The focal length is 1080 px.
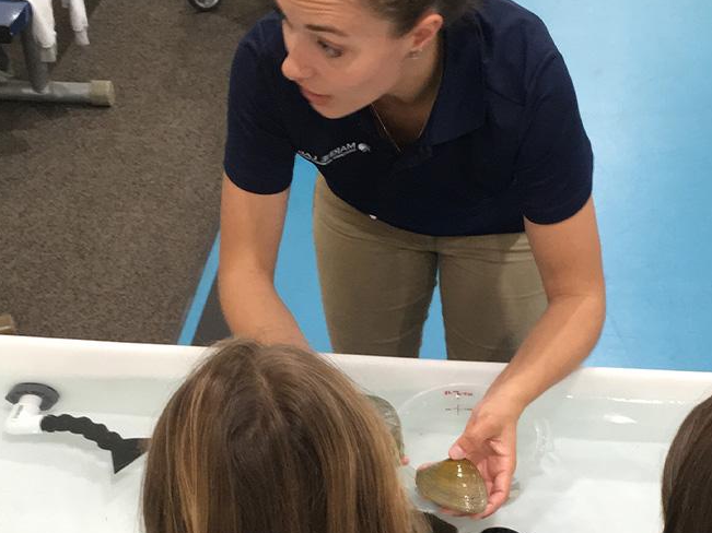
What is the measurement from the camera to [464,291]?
1.76 m

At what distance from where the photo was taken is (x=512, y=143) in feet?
4.70

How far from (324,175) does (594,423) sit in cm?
54

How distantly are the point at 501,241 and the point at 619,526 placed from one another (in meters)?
0.48

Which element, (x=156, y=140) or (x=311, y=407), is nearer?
(x=311, y=407)

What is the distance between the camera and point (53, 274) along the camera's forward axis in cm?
283

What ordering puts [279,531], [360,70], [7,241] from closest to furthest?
[279,531] → [360,70] → [7,241]

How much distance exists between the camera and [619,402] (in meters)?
1.52

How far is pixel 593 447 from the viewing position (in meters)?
1.50

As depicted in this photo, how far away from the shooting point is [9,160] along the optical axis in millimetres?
3313

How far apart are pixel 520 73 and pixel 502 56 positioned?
0.11 ft

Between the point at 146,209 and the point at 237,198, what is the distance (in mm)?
1628

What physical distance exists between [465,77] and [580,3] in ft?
9.41

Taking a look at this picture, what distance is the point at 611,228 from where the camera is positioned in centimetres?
307

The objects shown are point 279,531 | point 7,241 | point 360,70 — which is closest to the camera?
point 279,531

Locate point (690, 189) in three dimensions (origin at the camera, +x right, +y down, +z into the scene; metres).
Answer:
(0.96, -0.22, 3.20)

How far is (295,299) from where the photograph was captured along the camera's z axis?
9.22 ft

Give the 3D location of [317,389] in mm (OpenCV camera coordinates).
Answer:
(-31, 99, 865)

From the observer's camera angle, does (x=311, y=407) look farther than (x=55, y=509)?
No

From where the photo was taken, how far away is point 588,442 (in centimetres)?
151

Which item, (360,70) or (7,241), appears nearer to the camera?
(360,70)

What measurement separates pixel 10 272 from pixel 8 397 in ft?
4.60

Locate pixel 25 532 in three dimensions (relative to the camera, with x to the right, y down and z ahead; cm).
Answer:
(-42, 34, 136)
